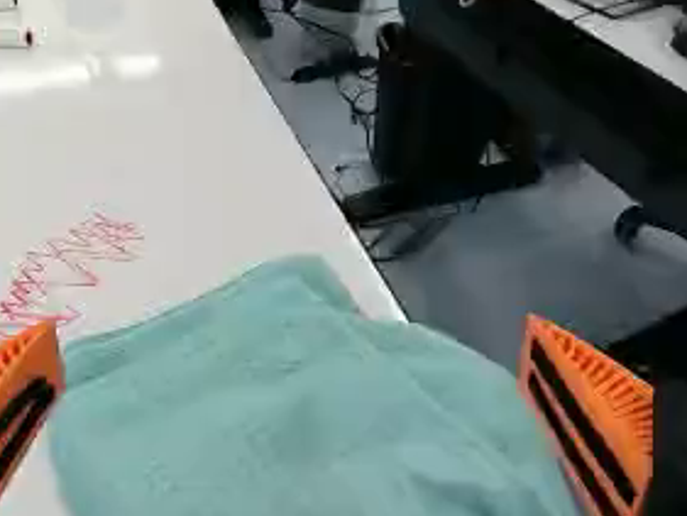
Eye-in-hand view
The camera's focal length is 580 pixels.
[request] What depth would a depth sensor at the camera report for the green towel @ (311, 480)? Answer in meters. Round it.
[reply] It's roughly 0.26 meters from the lens.
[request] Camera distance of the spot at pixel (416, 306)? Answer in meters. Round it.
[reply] The camera is 1.39 meters from the spot at pixel (416, 306).
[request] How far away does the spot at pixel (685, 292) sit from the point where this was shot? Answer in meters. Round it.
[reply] Around 1.49 meters.
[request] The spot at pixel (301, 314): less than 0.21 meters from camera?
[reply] no
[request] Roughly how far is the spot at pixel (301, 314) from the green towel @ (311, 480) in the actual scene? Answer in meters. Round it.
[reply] Roughly 0.09 meters.
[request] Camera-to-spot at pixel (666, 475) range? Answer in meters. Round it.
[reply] 0.12 meters or so.
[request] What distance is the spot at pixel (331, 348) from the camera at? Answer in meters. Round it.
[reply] I'd estimate 0.31 meters.
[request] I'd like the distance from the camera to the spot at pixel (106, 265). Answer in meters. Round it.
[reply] The spot at pixel (106, 265) sits about 0.37 meters away.
